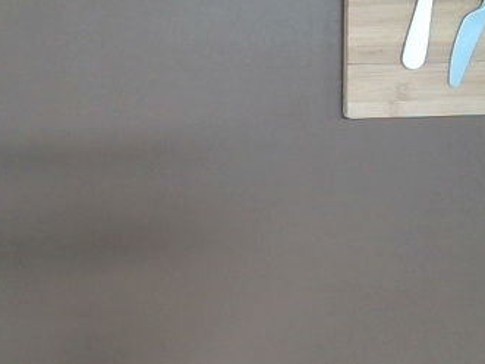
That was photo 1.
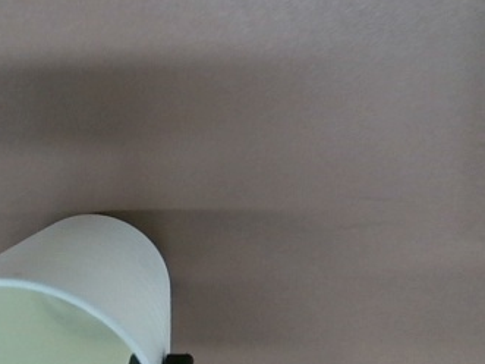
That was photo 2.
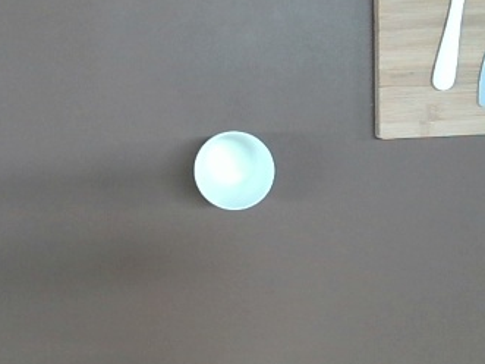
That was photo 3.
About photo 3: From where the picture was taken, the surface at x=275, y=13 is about 0.604 metres away.
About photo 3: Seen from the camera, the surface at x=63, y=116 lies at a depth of 0.607 metres.
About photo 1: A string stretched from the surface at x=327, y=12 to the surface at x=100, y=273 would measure 0.373 metres.
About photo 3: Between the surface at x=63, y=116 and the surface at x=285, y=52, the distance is 0.250 metres.
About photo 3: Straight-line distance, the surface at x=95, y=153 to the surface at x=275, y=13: 0.244 metres.
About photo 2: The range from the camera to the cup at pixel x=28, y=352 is 0.195 metres.
